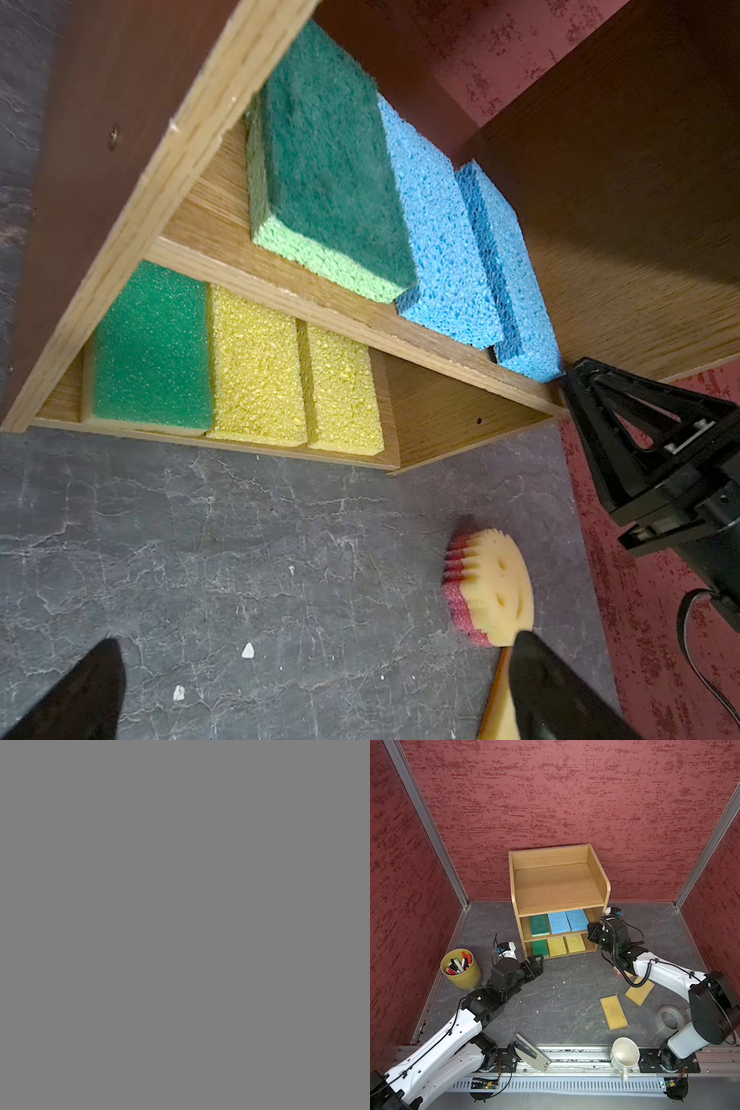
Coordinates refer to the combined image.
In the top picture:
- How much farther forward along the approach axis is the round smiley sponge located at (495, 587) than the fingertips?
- Estimated 250 millimetres.
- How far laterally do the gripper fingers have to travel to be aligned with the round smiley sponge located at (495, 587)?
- About 174 millimetres right.
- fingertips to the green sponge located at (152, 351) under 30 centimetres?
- yep
